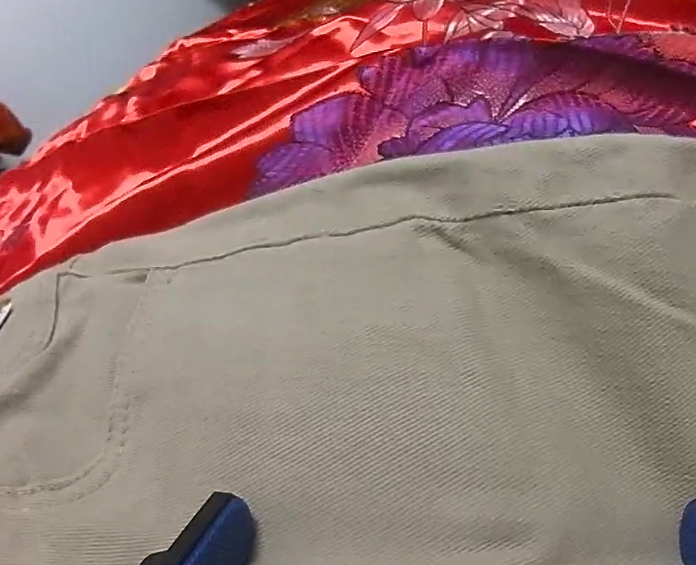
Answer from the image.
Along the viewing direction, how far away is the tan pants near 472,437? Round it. Approximately 9 centimetres.
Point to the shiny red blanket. 554,50
